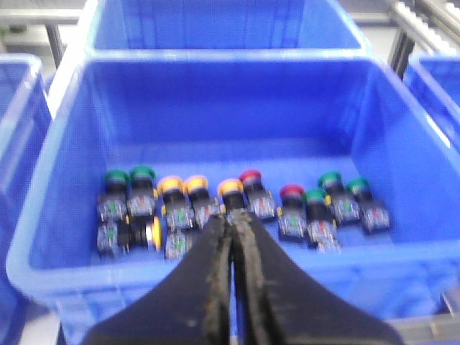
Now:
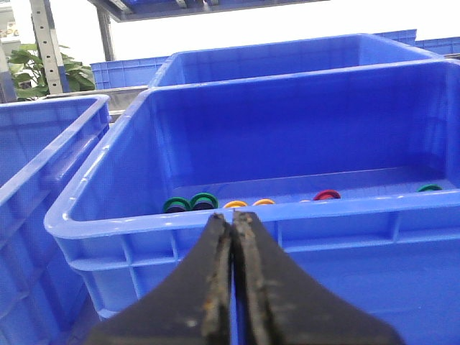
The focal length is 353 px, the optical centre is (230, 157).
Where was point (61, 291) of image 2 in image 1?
hidden
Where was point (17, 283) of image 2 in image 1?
out of view
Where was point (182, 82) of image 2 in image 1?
[119, 13]
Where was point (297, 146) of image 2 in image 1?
[232, 119]
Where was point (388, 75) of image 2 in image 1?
[320, 67]
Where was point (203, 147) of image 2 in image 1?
[143, 115]
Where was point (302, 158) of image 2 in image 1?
[235, 128]
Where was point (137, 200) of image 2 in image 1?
[80, 190]
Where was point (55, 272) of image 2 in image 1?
hidden
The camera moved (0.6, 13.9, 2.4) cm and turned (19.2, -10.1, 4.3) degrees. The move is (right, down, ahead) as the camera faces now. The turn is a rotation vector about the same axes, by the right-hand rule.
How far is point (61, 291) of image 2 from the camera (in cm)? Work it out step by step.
In image 1: hidden, so can't triangulate
Depth by eye: about 32.0 cm
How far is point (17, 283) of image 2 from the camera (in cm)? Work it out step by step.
In image 1: out of view, so can't triangulate
Depth by eye: about 26.6 cm
